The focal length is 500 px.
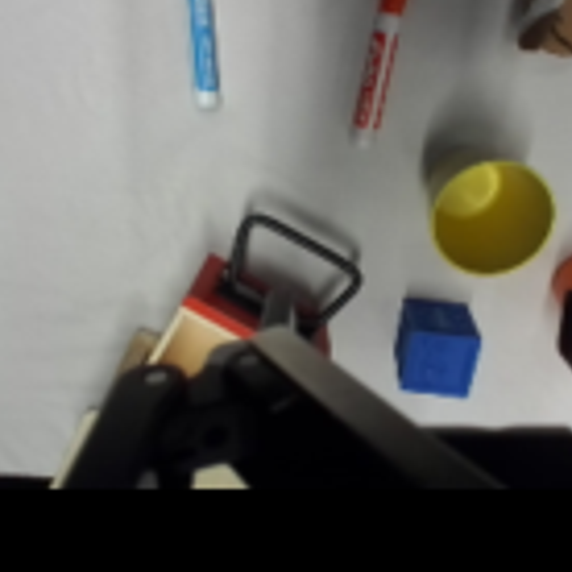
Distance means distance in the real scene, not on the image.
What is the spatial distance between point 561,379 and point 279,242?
28.6 centimetres

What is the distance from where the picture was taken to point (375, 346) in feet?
1.484

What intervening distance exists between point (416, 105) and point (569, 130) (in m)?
0.117

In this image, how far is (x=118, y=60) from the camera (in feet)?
1.190

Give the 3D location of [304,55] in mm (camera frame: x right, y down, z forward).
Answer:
(13, -166, 346)

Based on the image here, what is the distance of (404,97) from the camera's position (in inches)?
13.85

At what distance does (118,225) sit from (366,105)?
0.739 ft

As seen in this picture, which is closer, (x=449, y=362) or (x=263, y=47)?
(x=263, y=47)

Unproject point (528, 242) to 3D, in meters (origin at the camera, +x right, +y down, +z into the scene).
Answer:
(0.169, -0.030, 0.336)

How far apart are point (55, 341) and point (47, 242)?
0.100 m

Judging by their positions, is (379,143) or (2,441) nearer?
(379,143)

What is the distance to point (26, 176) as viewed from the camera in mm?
412

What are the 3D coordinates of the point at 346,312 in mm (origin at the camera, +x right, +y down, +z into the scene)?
(53, 23, 439)

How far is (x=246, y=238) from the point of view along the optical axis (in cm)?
38.3

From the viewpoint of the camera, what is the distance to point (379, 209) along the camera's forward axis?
0.393m

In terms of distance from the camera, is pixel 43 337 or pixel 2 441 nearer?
pixel 43 337

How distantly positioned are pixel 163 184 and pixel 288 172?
10.0 cm

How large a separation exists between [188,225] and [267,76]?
13.7 centimetres

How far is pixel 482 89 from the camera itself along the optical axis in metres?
0.343

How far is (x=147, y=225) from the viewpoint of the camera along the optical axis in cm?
42.1

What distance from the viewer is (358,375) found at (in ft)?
1.535

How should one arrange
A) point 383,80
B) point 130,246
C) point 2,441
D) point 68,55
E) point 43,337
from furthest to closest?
point 2,441 → point 43,337 → point 130,246 → point 68,55 → point 383,80

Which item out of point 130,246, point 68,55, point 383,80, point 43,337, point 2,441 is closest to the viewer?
point 383,80
